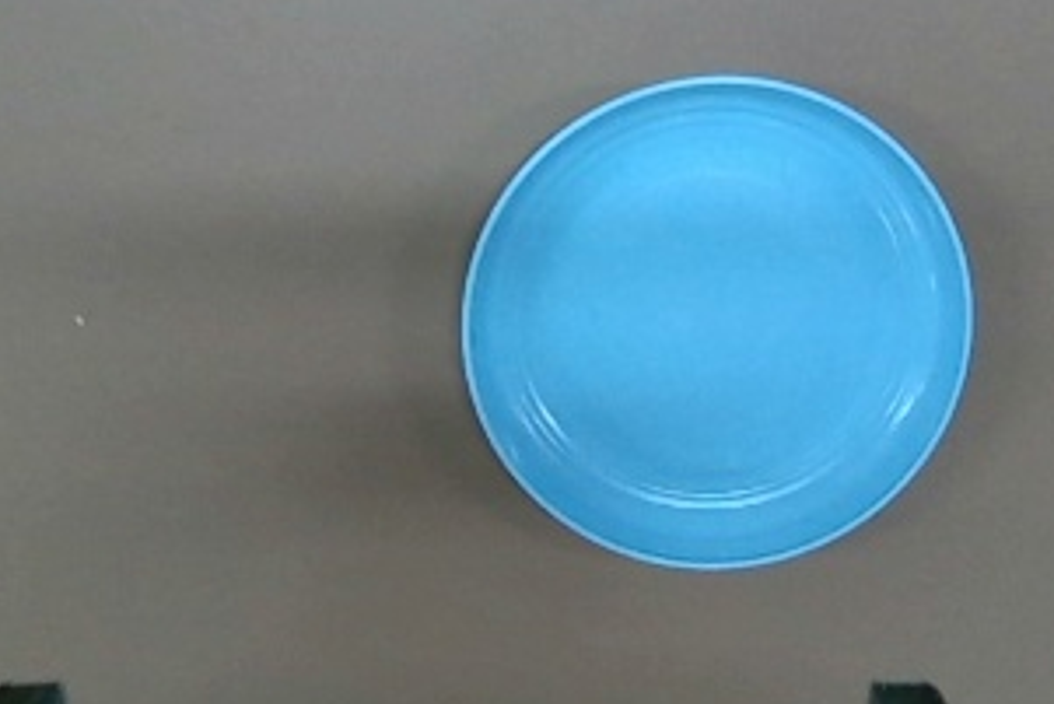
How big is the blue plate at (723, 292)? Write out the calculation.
Real size ≈ 19.6 cm
Edges: (463, 322), (971, 322)
Size in the image = 971 - 463 = 508 px
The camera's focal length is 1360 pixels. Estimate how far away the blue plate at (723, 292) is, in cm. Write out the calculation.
Distance from the camera = focal length · real size / size in the image = 1360 · 19.6 / 508 = 52.5 cm
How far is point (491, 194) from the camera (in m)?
0.536
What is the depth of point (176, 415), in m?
0.548
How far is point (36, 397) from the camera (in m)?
0.545
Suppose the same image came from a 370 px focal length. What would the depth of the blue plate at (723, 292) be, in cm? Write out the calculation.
Distance from the camera = focal length · real size / size in the image = 370 · 19.6 / 508 = 14.3 cm
